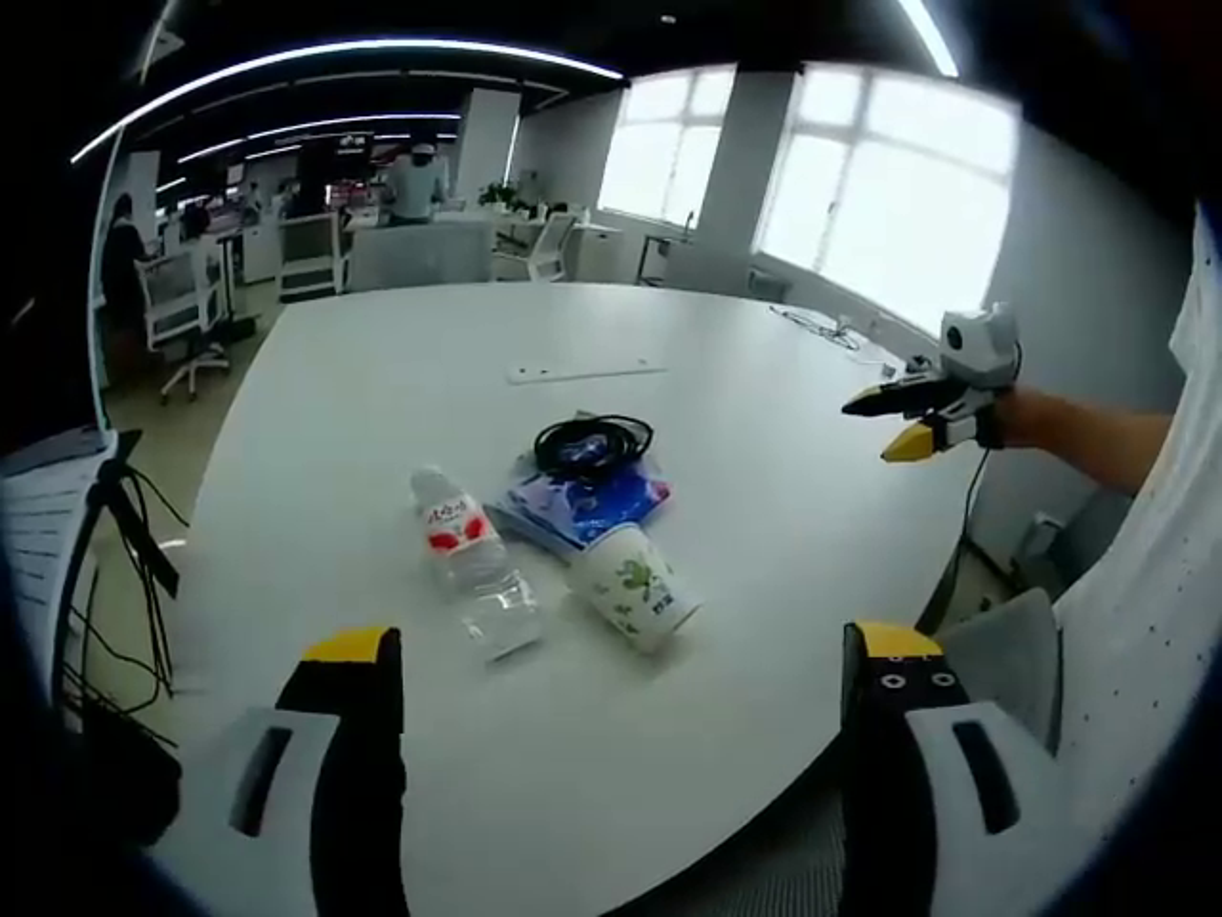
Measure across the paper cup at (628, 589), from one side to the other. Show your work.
Real size ≈ 5.8 cm
Opposite edges: (603, 615), (661, 557)
Size in the image = √((661 − 603)² + (615 − 557)²) = 82 px
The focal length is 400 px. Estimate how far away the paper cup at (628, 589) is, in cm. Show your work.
Depth = focal length × real size / size in the image = 400 × 5.8 / 82 = 28.3 cm
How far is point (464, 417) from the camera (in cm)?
47.4
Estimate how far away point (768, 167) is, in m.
2.325
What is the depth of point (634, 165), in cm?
353.4
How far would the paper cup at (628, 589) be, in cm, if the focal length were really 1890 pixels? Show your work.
Depth = focal length × real size / size in the image = 1890 × 5.8 / 82 = 133.7 cm
